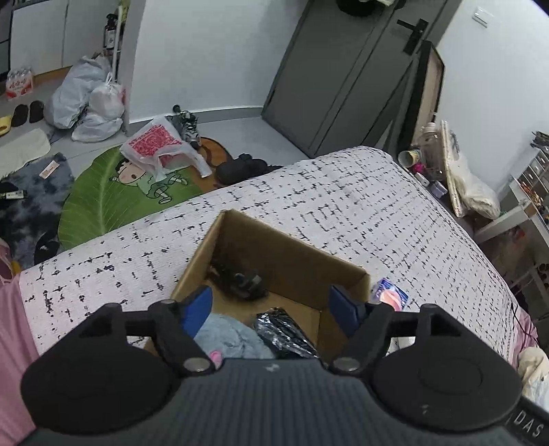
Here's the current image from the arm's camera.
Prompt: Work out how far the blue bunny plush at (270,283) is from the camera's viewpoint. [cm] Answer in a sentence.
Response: I can't spot any blue bunny plush.

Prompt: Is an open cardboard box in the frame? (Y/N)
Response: Y

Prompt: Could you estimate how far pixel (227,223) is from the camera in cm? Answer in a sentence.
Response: Pixel (227,223) lies at roughly 23.6 centimeters from the camera.

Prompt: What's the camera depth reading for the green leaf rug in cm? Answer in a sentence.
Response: The image puts the green leaf rug at a depth of 81.3 centimeters.

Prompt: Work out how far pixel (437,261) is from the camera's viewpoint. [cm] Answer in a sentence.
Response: Pixel (437,261) appears at a camera distance of 45.4 centimeters.

